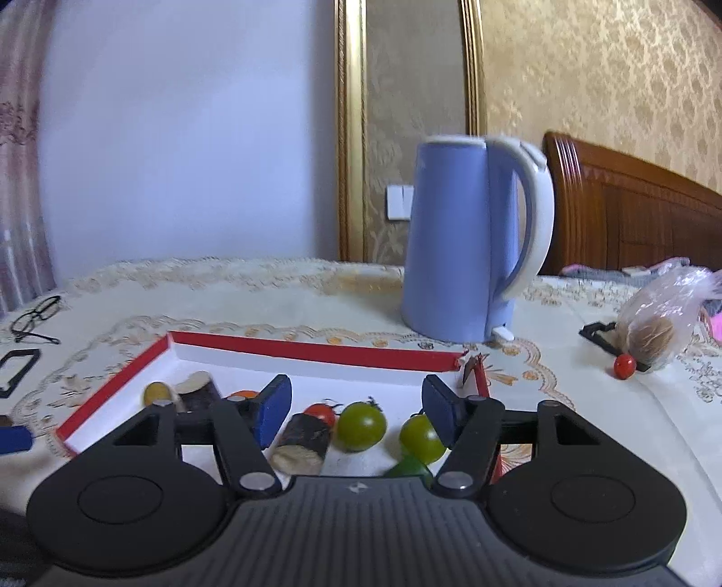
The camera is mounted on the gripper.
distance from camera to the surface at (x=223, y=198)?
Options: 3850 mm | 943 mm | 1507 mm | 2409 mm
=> 943 mm
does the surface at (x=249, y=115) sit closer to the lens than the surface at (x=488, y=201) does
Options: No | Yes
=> No
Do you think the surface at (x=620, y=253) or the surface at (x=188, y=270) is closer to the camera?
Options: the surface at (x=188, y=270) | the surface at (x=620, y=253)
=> the surface at (x=188, y=270)
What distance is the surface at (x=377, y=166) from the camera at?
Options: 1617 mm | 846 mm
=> 846 mm
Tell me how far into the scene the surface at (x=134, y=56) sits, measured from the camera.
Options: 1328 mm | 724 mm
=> 724 mm
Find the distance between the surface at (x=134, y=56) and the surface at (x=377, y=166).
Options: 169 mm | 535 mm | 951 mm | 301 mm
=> 951 mm
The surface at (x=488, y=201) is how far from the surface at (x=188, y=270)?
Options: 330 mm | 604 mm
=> 604 mm
